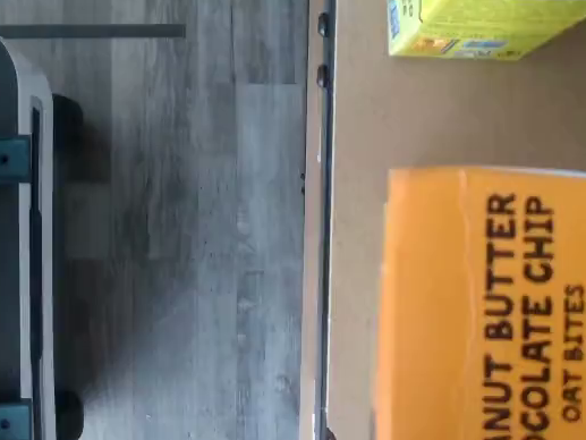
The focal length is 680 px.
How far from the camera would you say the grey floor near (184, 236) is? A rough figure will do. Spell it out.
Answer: ninety-seven centimetres
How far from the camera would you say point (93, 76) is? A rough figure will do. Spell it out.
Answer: ninety-seven centimetres
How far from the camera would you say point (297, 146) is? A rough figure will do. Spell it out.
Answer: ninety-six centimetres
